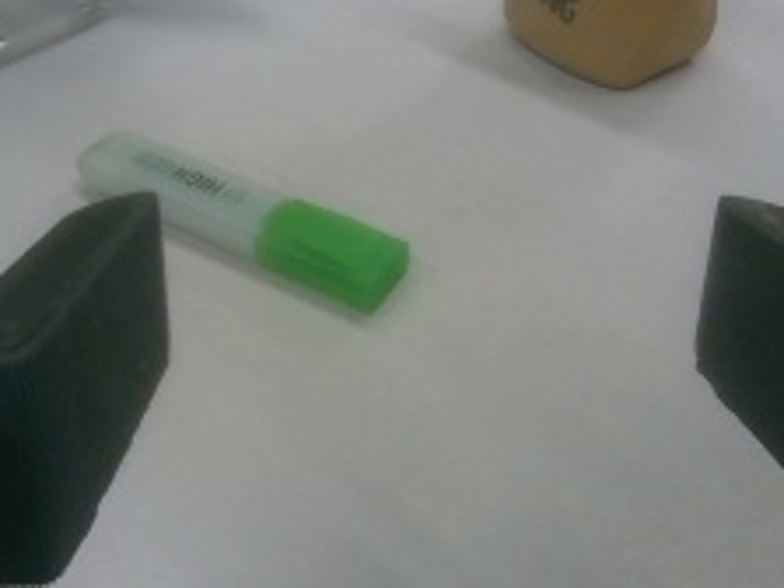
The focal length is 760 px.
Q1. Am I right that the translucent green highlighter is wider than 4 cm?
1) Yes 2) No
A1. 2)

